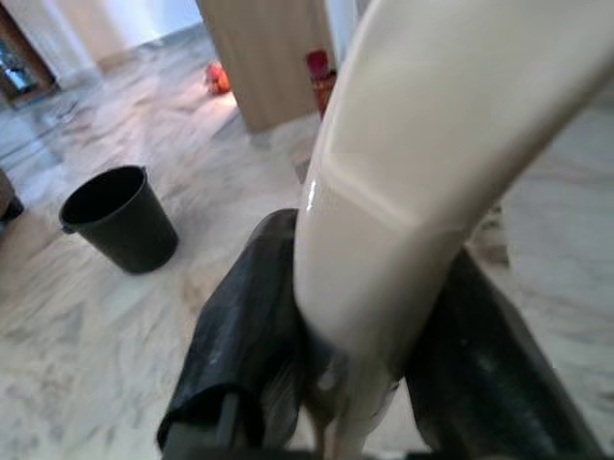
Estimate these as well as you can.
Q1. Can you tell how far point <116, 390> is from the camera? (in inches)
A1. 38.5

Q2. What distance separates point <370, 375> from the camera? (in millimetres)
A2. 68

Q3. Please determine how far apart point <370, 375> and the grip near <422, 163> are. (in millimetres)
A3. 39

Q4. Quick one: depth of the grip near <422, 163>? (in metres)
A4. 0.072

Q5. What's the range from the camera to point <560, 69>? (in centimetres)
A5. 5.9

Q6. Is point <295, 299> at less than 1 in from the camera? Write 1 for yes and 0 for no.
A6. 0

